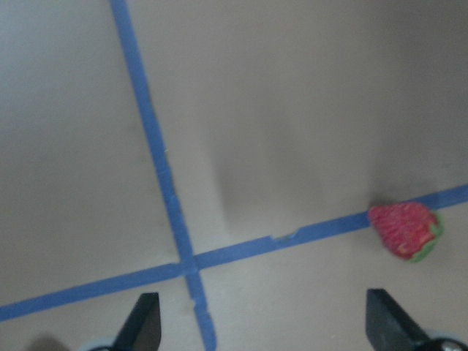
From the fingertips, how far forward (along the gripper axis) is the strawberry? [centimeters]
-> 2.1 cm
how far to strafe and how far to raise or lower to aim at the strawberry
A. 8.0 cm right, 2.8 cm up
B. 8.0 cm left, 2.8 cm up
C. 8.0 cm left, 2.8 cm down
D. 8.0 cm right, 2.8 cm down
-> A
